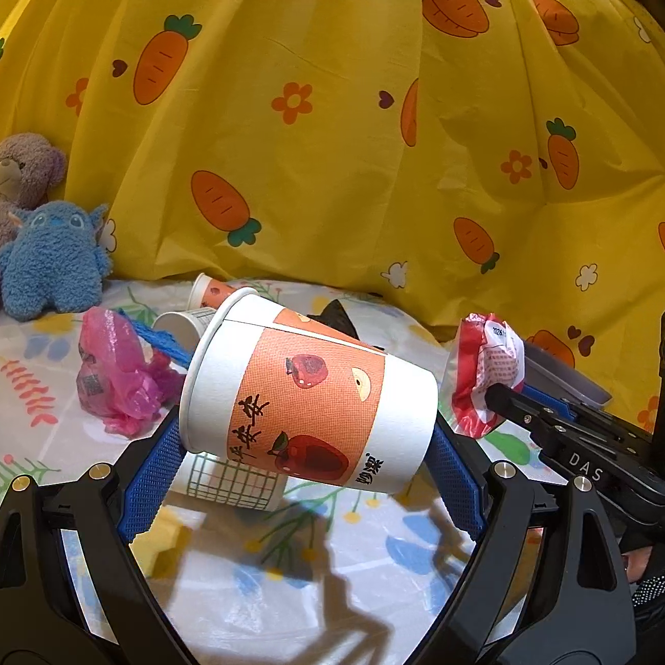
A grasp on the paper cup located at x=281, y=393 requires a jaw opening of about 53 mm.
Seen from the camera, of the yellow carrot-print cloth located at x=517, y=160 and the paper cup located at x=281, y=393 the further one is the yellow carrot-print cloth.
From the lens, the red-and-white plastic bag located at x=486, y=356 is about 165 mm away.
